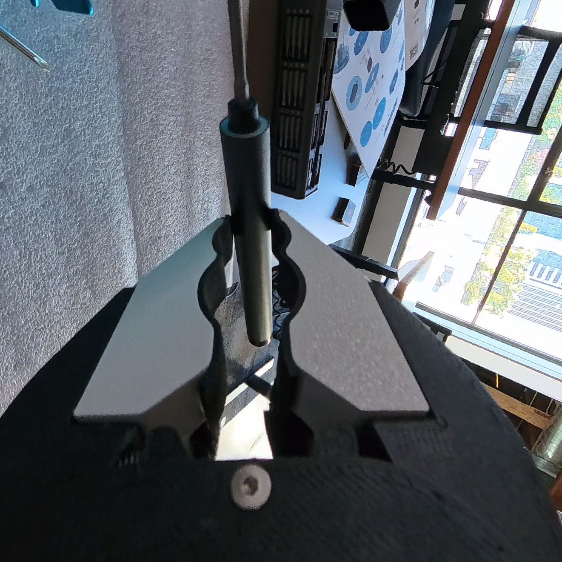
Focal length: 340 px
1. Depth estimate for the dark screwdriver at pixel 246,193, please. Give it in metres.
0.12
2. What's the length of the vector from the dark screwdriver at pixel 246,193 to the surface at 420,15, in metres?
0.58
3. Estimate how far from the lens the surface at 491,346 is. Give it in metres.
3.16
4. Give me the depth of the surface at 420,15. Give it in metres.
0.50
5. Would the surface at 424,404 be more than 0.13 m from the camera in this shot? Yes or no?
no
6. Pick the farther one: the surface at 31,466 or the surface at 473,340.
surface at 473,340
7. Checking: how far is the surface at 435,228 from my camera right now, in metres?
3.34
